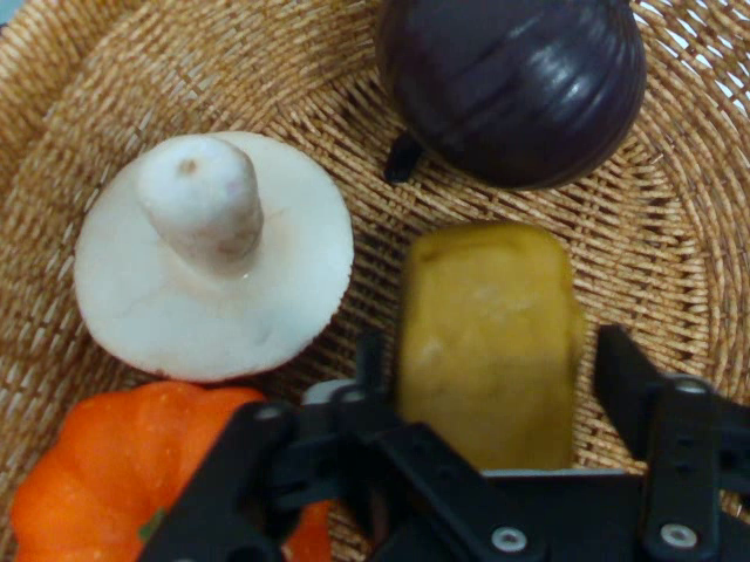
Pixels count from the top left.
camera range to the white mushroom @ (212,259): 18.0 cm
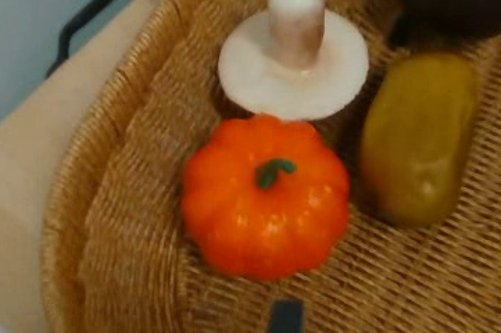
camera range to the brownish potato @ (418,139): 40.9 cm
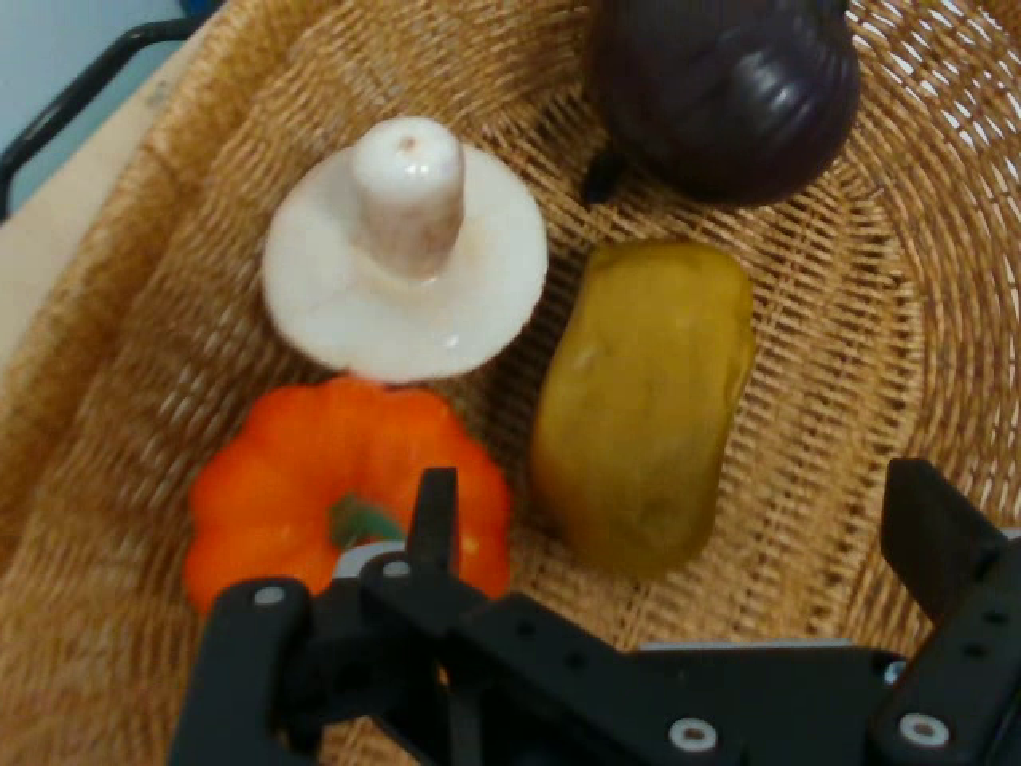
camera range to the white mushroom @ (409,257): 24.9 cm
